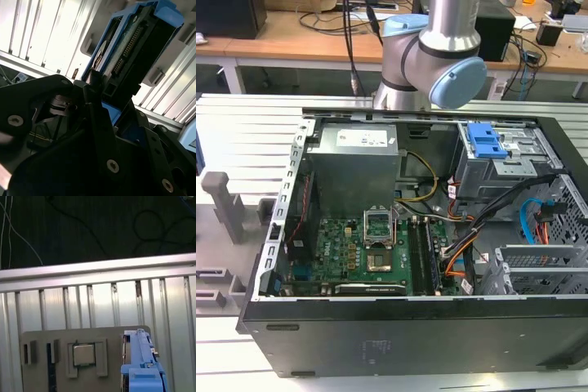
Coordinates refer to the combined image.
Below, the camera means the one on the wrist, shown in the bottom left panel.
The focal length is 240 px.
Between the processor chip at pixel (86, 353) and the disk at pixel (143, 381), the distance is 0.267 meters.
Looking at the processor chip at pixel (86, 353) and the disk at pixel (143, 381), what sits nearer the lens is the disk.
The real width of the processor chip at pixel (86, 353) is roughly 0.034 meters.
